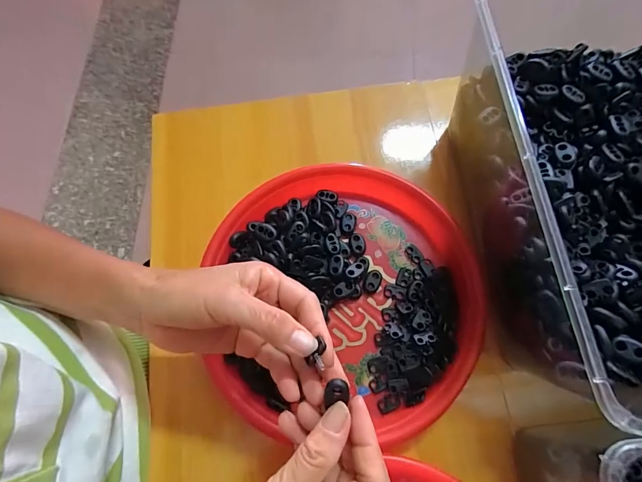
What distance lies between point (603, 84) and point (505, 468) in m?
0.32

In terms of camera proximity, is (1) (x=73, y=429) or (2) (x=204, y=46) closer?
(1) (x=73, y=429)

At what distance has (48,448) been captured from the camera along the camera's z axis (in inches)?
8.61

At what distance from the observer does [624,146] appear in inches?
11.35

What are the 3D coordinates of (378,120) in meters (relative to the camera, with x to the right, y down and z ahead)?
(0.072, -0.149, 0.454)

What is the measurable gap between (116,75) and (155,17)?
254 millimetres

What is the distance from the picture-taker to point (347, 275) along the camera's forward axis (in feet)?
1.05

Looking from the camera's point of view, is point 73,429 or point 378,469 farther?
point 73,429

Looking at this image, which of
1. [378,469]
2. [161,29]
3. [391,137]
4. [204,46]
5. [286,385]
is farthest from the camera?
[204,46]

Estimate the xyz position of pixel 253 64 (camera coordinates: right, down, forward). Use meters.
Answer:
(-0.278, -0.734, 1.517)

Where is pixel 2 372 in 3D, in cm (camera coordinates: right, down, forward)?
(-17.1, 7.1, 19.7)

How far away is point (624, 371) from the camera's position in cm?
23.4

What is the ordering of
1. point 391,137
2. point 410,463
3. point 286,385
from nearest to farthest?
1. point 286,385
2. point 410,463
3. point 391,137

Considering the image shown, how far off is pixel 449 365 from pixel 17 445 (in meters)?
0.29

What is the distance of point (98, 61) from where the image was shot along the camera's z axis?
1093 mm

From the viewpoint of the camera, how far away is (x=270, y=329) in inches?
8.58

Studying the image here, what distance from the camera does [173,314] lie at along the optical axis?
23.1cm

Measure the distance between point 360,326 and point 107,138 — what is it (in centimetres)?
98.6

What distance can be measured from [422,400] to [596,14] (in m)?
0.36

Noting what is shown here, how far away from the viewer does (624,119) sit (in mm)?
293

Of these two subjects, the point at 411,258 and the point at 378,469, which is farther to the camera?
the point at 411,258

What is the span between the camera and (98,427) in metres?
0.25

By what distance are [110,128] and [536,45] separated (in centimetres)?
103.7
